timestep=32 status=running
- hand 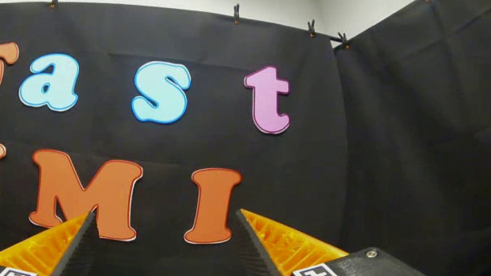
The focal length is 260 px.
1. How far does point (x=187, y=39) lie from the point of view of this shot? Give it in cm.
About 85.3 centimetres
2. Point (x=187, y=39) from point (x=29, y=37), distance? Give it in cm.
About 60.3 centimetres
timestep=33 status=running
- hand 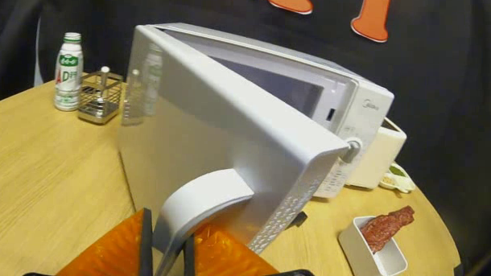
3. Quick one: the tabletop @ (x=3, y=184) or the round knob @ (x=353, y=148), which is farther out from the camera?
The round knob
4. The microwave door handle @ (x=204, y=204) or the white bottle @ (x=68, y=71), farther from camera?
The white bottle
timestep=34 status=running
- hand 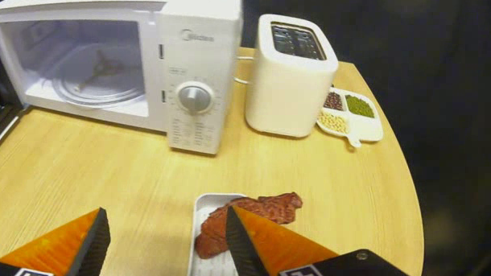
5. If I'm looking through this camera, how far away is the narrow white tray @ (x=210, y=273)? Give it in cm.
About 27.0 centimetres
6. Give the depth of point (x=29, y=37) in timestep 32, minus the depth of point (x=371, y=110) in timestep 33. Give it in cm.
27.0 centimetres
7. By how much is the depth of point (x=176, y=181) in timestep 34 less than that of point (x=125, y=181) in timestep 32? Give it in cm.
32.0 centimetres
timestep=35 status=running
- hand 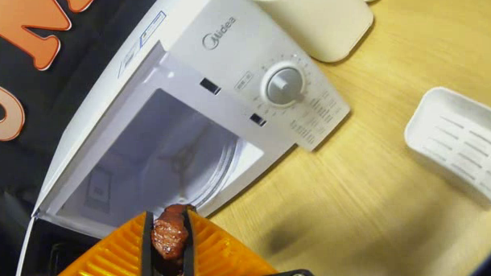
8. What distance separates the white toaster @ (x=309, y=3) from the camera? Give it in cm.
About 26.9 centimetres
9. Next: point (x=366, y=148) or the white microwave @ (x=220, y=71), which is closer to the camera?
The white microwave @ (x=220, y=71)
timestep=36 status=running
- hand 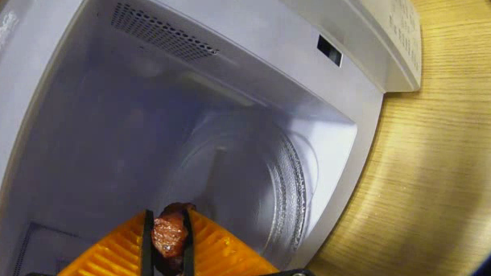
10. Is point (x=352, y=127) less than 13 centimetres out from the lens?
Nope
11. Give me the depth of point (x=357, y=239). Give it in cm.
About 17.0 centimetres
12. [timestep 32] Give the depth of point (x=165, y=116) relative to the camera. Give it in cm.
About 75.7 centimetres
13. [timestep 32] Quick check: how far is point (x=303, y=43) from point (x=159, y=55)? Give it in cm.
About 62.9 centimetres
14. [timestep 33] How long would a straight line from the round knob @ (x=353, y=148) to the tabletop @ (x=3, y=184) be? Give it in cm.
About 53.0 centimetres
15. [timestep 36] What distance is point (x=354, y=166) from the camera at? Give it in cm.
About 17.0 centimetres
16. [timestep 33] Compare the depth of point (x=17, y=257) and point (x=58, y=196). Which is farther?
Point (x=58, y=196)
